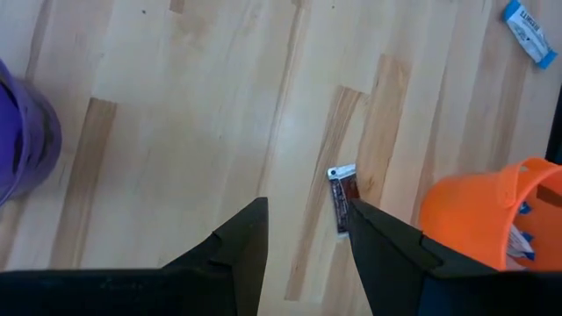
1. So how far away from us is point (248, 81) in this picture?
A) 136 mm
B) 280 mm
B) 280 mm
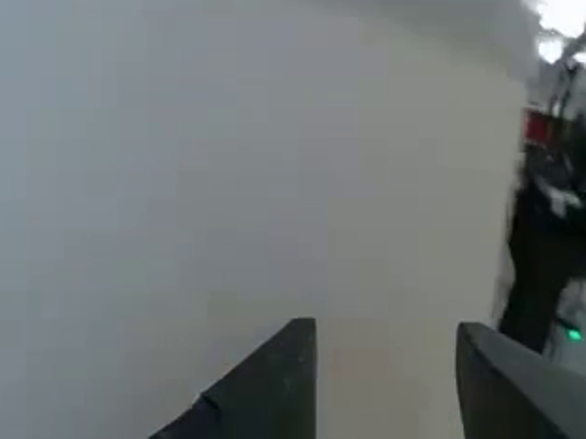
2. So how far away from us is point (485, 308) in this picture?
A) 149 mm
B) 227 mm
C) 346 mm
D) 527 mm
A) 149 mm
